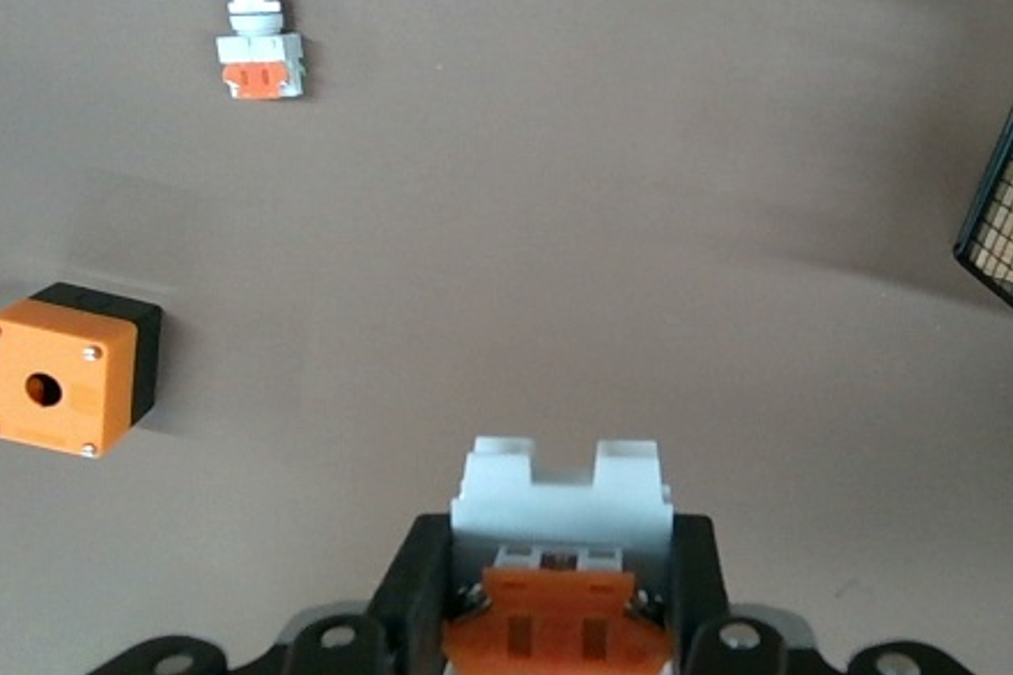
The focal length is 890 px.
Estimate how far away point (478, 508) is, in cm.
14.5
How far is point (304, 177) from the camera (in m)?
0.535
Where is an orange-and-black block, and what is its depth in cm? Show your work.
Location: (70, 354)
Edges: (53, 447), (82, 287)
Size in pixels = sqrt((82 - 53)^2 + (447 - 287)^2) = 163 px
Physical size ≈ 9.9 cm
Depth = focal length * physical size / size in pixels = 890 * 9.9 / 163 = 54.1 cm
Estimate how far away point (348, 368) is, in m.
0.572
